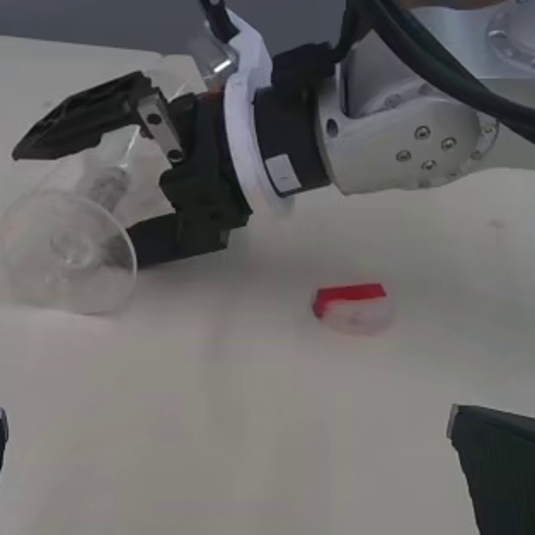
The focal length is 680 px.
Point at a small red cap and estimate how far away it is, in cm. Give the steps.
Pixel: (350, 305)
Edges: (312, 309), (392, 309)
Apparent span = 392 − 312 = 80 px
Actual span ≈ 4.3 cm
Depth = focal length × actual span / apparent span = 680 × 4.3 / 80 = 36.5 cm
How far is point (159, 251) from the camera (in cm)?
33.2
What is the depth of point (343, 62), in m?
0.263
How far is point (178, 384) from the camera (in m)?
0.303
